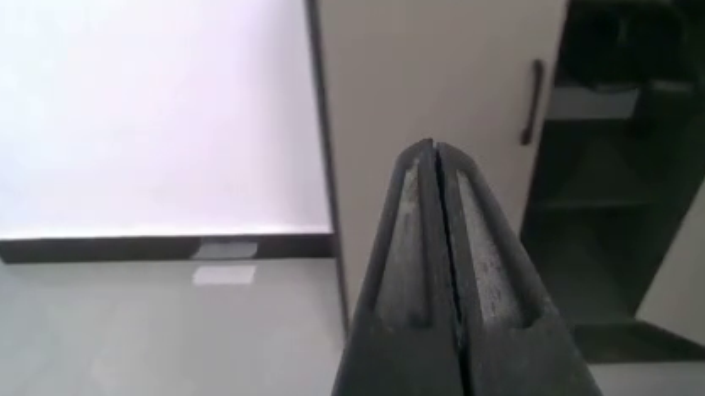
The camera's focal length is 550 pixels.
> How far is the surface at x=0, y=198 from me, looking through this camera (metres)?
1.156 m.
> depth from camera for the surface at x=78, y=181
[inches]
44.5 in.
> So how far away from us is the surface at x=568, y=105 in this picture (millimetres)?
991 mm.
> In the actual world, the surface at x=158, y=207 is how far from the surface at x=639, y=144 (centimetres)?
97.4 cm.
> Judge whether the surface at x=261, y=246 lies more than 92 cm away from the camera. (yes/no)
Yes.
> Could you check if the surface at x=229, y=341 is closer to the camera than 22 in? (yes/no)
No.
